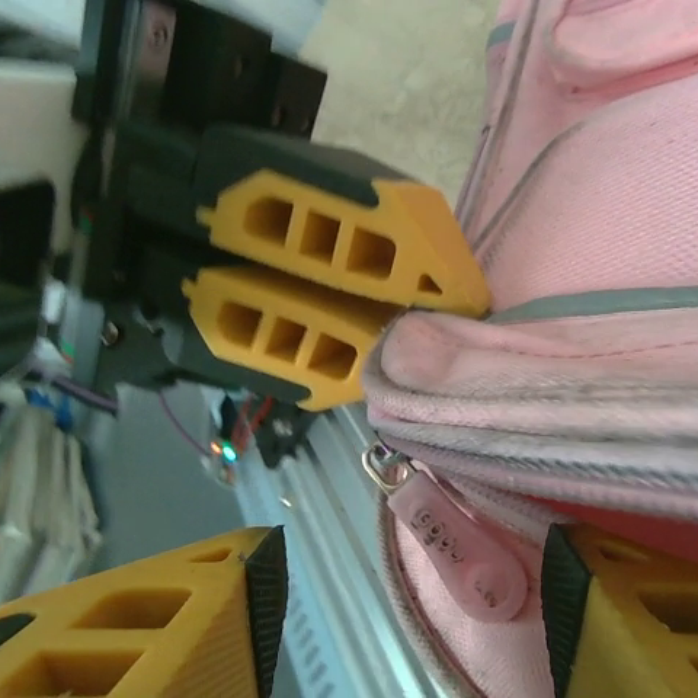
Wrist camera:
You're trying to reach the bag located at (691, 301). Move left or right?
Right.

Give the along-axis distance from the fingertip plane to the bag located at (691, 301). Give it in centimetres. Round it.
4 centimetres.

